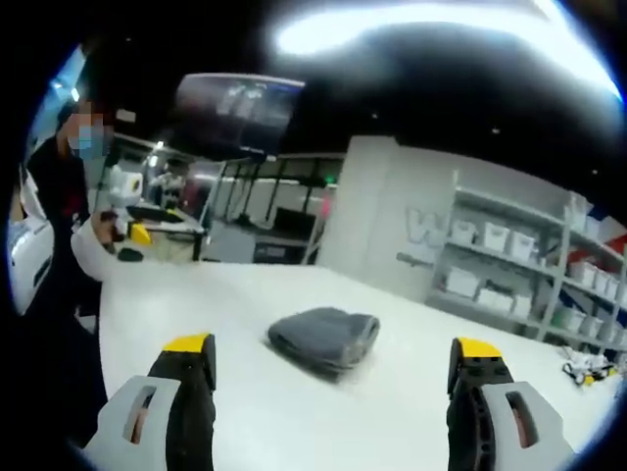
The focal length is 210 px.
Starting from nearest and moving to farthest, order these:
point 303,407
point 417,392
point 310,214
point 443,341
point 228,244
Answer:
1. point 303,407
2. point 417,392
3. point 443,341
4. point 228,244
5. point 310,214

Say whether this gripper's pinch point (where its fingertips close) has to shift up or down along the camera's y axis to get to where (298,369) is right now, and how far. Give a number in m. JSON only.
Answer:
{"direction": "down", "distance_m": 0.160}

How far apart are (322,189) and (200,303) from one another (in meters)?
3.77

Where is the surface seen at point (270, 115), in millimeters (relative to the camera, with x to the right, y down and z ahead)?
(-204, -463, 628)

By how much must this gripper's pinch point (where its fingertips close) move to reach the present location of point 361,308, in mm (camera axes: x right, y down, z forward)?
(110, 178, 590)

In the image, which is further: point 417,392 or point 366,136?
point 366,136

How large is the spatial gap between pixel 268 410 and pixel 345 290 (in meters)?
0.72

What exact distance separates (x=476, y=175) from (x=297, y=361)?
3060 mm

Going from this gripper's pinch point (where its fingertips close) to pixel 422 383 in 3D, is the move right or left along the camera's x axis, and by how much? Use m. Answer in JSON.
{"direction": "right", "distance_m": 0.181}

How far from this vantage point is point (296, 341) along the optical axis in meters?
0.33

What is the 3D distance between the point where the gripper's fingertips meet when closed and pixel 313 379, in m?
0.24

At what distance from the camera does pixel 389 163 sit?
2692 millimetres

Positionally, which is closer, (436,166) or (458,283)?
(458,283)

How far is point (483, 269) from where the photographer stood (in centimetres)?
208.5

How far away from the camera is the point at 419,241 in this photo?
2.56 m

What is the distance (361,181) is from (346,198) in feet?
1.09

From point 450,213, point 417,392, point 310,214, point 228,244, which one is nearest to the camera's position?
point 417,392

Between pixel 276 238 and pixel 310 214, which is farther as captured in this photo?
pixel 310 214

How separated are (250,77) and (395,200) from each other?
99.73 inches

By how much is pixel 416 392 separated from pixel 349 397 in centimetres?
13.9

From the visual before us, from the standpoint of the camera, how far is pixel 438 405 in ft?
0.80

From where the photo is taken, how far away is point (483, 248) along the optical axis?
160.4cm

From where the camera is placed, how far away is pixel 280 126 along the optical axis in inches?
25.20

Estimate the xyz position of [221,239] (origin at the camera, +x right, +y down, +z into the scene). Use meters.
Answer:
(-1.379, -0.048, 2.476)

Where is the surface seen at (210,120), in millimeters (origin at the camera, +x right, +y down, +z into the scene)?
(-447, -470, 596)

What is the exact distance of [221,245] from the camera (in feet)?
8.11

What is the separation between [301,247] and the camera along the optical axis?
3031mm
